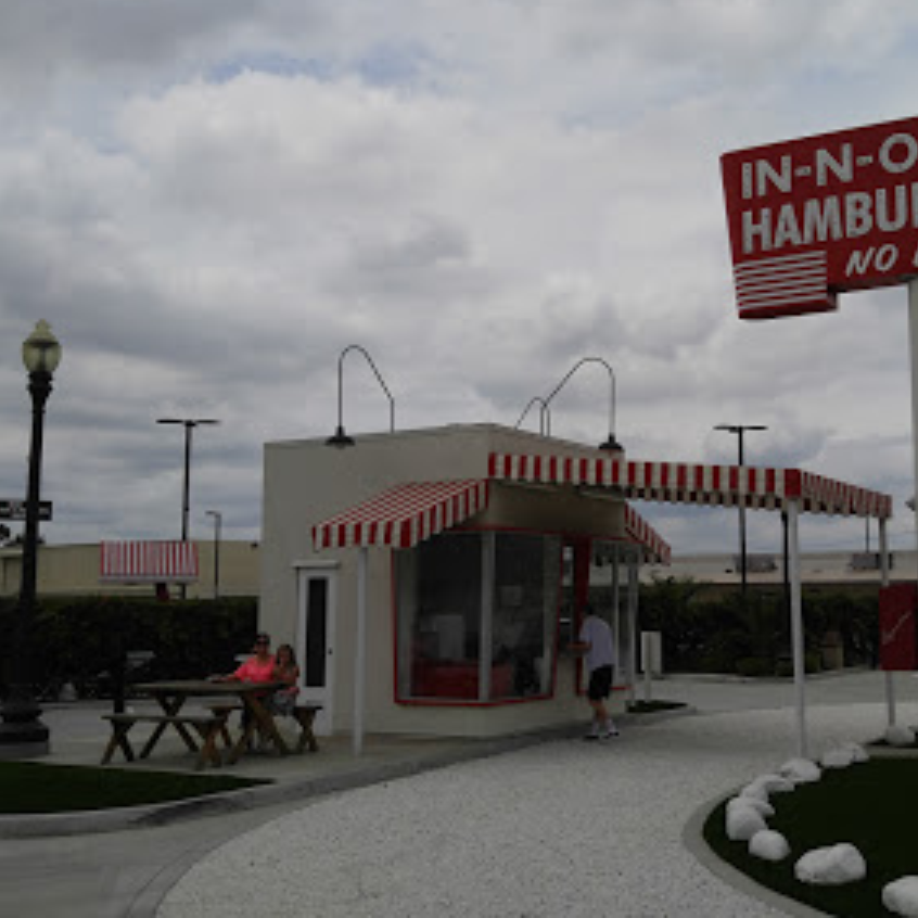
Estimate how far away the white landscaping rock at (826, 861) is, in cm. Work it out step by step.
Edge pixels: (794, 873), (865, 860)
Physical size: about 39.1 cm
Size in the image = sqrt((865 - 794)^2 + (873 - 860)^2) = 72 px
Focal length: about 1230 px
Depth = focal length * physical size / size in the image = 1230 * 39.1 / 72 = 668.0 cm
